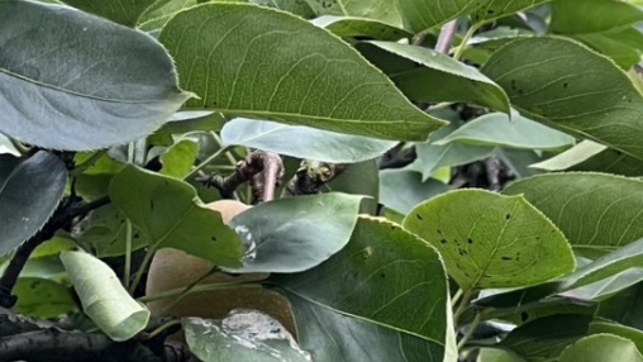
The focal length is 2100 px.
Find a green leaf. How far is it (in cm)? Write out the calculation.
Pixel: (287, 72)
Edge pixels: (166, 29), (438, 127)
Size in the image = √((438 - 166)² + (127 - 29)²) = 289 px
Real size ≈ 11.2 cm
Distance from the camera = focal length × real size / size in the image = 2100 × 11.2 / 289 = 81.4 cm
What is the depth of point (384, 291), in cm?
85.3
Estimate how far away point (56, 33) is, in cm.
79.7
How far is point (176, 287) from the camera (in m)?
0.935
